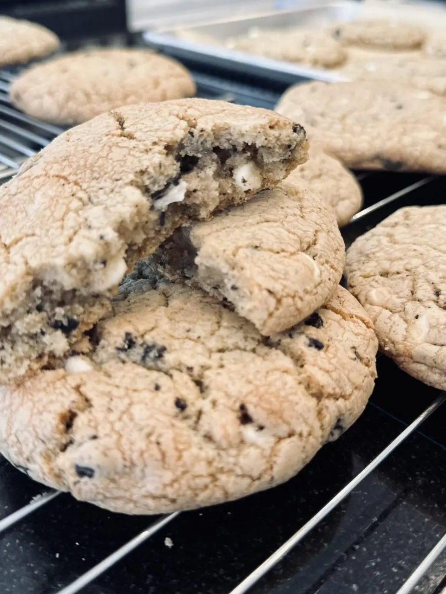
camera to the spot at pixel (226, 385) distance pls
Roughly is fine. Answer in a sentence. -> The estimated depth of the spot at pixel (226, 385) from the camera is 19 cm.
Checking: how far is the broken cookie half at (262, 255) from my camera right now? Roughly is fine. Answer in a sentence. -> The broken cookie half at (262, 255) has a depth from the camera of 20 cm.
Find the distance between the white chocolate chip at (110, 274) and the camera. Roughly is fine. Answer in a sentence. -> In camera coordinates, the white chocolate chip at (110, 274) has a depth of 20 cm.
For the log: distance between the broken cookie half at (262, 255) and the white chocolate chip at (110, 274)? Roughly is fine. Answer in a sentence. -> The real-world distance between the broken cookie half at (262, 255) and the white chocolate chip at (110, 274) is approximately 3 cm.
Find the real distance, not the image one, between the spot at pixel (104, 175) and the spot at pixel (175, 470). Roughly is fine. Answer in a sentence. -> The Euclidean distance from the spot at pixel (104, 175) to the spot at pixel (175, 470) measures 7 cm.
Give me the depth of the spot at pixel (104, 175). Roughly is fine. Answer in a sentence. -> The picture puts the spot at pixel (104, 175) at a depth of 20 cm.
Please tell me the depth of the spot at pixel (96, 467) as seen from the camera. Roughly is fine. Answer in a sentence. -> Judging by eye, the spot at pixel (96, 467) is 18 cm from the camera.
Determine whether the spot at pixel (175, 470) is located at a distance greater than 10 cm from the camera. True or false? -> True.
